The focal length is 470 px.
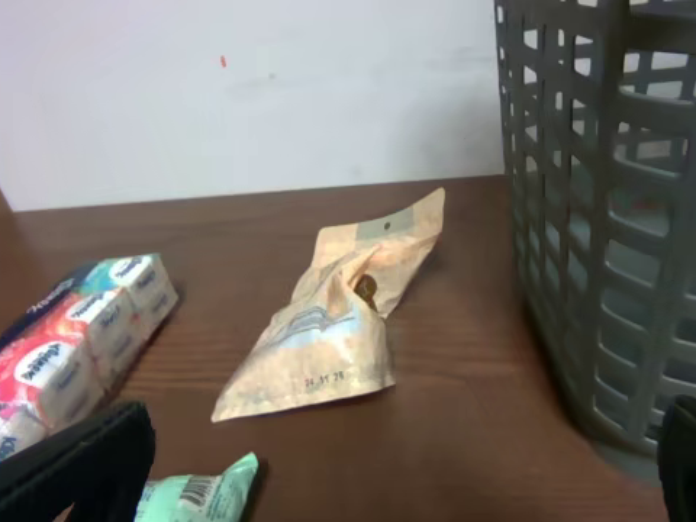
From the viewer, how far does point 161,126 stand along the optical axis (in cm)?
61.8

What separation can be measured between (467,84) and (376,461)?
1.468 feet

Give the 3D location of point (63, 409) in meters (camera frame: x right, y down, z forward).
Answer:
(-0.179, 0.094, 0.304)

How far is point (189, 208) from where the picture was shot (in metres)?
0.645

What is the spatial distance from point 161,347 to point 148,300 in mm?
40

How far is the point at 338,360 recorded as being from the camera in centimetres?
30.0

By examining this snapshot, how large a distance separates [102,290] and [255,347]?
126mm

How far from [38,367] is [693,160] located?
13.81 inches

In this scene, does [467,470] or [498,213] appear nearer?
[467,470]

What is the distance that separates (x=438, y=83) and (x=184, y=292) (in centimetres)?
37.1

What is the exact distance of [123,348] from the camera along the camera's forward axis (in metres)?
0.368

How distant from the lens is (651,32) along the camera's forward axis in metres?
0.128

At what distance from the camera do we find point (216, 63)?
1.861 feet

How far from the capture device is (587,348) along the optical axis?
0.227 meters

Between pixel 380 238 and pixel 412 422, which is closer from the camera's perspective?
pixel 412 422

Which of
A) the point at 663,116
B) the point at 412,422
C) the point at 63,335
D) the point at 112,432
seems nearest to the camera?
the point at 112,432

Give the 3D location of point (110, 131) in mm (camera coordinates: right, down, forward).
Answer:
(-307, -169, 627)

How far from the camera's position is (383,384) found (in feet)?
1.015

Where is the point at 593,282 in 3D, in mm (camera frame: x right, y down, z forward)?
(109, 9, 202)

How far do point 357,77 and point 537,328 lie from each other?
36.7 cm

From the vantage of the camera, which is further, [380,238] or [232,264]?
[232,264]

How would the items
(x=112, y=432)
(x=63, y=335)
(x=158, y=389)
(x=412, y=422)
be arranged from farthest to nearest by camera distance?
(x=158, y=389) → (x=63, y=335) → (x=412, y=422) → (x=112, y=432)

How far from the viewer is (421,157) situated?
0.609m
